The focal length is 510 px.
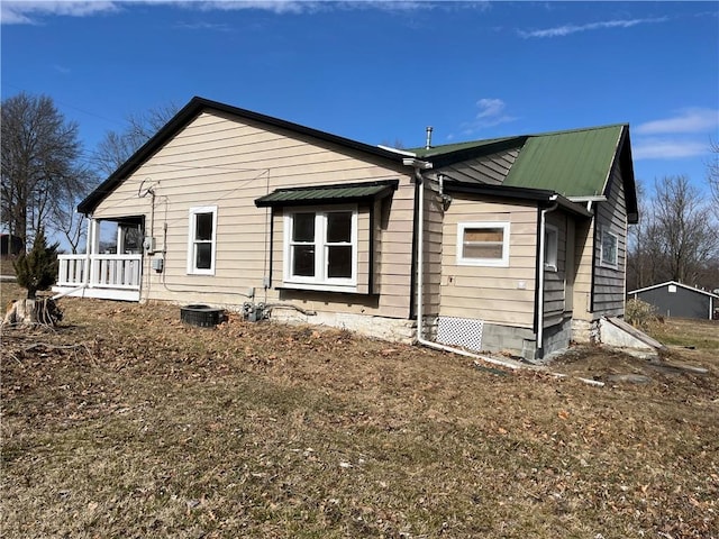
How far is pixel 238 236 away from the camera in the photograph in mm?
11047

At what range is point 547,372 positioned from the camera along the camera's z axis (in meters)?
7.65

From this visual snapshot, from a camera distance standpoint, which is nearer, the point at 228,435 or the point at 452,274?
the point at 228,435

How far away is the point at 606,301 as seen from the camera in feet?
41.3

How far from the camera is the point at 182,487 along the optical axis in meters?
3.37

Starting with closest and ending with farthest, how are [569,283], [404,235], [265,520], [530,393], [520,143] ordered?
[265,520] → [530,393] → [404,235] → [569,283] → [520,143]

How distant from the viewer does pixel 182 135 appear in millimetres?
12500

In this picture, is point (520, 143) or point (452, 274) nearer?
point (452, 274)

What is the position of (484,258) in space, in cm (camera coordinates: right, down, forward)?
(220, -19, 902)

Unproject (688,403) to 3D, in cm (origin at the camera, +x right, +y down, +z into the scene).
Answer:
(415, 170, 650)

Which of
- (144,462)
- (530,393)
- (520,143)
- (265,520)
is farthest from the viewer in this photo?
(520,143)

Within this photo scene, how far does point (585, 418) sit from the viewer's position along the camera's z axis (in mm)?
5480

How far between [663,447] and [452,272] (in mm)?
4963

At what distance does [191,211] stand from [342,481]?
31.7 ft

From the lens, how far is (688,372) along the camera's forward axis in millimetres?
8781

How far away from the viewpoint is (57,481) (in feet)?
11.0

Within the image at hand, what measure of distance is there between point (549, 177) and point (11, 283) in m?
19.5

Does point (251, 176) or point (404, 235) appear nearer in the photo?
point (404, 235)

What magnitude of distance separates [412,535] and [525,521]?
2.58 ft

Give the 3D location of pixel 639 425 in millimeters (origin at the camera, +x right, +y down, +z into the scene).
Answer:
(2920, 1621, 5359)

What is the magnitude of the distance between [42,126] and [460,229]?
3667cm

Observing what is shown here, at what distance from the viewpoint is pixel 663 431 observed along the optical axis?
5.21 metres

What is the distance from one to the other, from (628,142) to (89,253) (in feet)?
47.7
